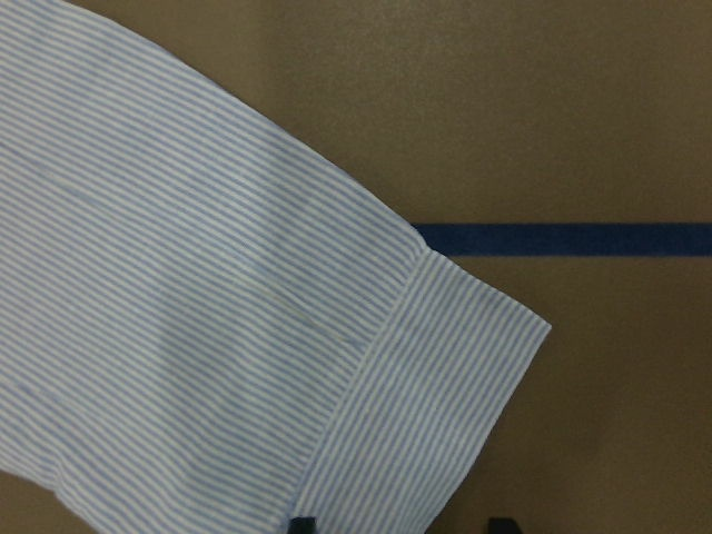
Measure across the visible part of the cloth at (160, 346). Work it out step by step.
Physical size: about 13.2 cm
Edges: (59, 499), (297, 141)
Apparent size = sqrt((297 - 59)^2 + (499 - 141)^2) = 430 px
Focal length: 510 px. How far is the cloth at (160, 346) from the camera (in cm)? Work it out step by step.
Depth = focal length * physical size / apparent size = 510 * 13.2 / 430 = 15.7 cm
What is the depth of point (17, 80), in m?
0.165
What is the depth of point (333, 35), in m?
0.157
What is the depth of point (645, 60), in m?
0.151
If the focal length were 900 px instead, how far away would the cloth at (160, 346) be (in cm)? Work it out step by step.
Depth = focal length * physical size / apparent size = 900 * 13.2 / 430 = 27.6 cm
